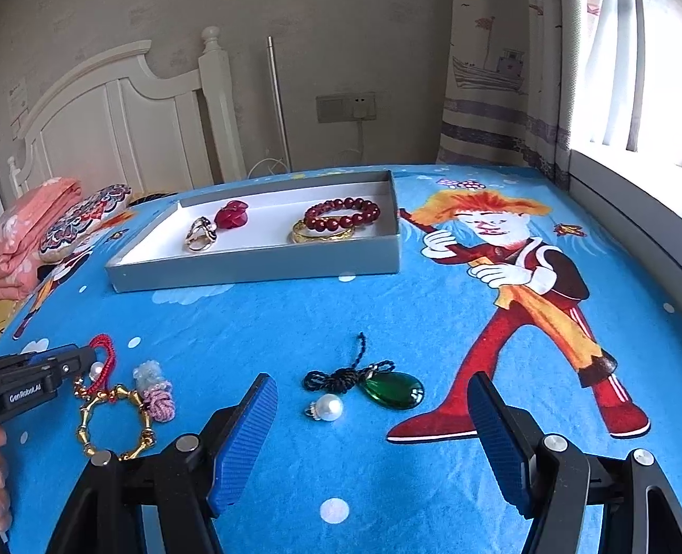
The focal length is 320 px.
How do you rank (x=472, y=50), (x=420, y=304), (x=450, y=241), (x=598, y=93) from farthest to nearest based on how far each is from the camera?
(x=472, y=50) → (x=598, y=93) → (x=450, y=241) → (x=420, y=304)

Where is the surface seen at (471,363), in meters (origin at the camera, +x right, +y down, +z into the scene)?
(0.073, 0.049, 0.169)

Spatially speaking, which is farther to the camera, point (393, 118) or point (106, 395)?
point (393, 118)

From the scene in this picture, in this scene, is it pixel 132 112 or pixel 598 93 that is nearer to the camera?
pixel 598 93

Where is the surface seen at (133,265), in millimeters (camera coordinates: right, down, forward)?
(-198, -14, 263)

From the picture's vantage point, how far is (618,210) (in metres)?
0.255

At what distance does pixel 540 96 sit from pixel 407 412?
534 millimetres

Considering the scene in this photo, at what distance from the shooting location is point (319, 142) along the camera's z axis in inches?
37.76

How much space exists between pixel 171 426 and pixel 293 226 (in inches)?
8.60

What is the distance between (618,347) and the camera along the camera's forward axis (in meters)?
0.151

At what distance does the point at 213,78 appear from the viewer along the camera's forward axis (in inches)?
31.38

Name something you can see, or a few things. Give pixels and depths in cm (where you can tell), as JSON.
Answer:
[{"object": "grey tray", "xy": [266, 263], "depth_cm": 25.0}, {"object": "curtain", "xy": [503, 82], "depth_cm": 50.9}, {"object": "black cord", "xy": [342, 379]}]

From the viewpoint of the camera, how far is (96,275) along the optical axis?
0.339 meters

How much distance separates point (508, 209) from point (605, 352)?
0.714 feet

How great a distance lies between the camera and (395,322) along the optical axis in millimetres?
205

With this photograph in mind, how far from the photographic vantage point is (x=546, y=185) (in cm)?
38.6

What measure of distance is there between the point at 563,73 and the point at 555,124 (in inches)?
3.25

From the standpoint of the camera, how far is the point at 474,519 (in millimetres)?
99
